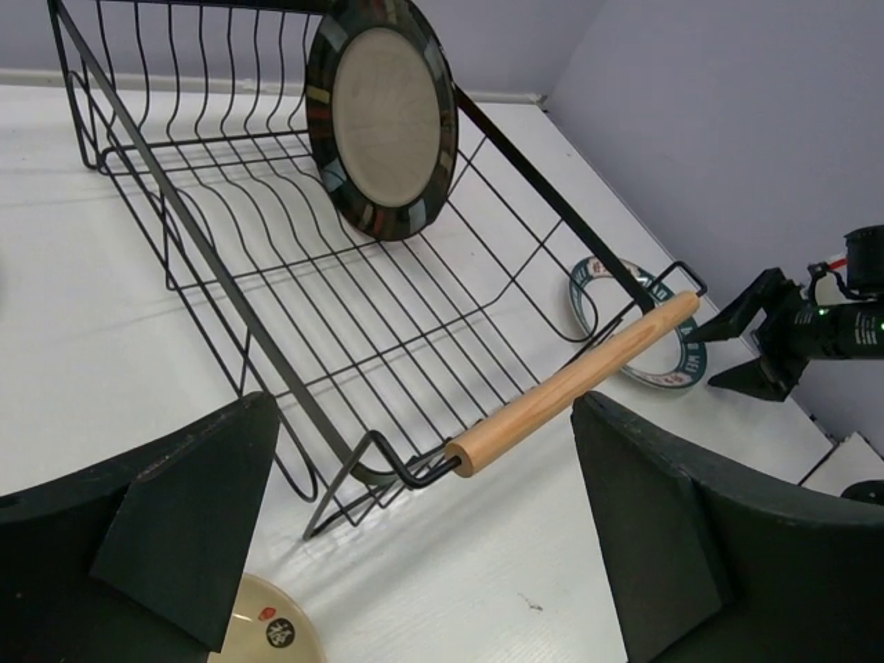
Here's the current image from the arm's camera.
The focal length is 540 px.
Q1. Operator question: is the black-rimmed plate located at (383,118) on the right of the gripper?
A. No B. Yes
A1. A

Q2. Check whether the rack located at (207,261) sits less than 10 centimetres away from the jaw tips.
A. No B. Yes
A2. A

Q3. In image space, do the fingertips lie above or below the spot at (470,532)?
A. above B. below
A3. A

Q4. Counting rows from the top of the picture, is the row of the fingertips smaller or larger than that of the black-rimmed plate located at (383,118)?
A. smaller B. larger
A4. B

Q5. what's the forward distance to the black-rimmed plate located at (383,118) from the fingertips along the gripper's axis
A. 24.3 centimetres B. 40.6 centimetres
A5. B

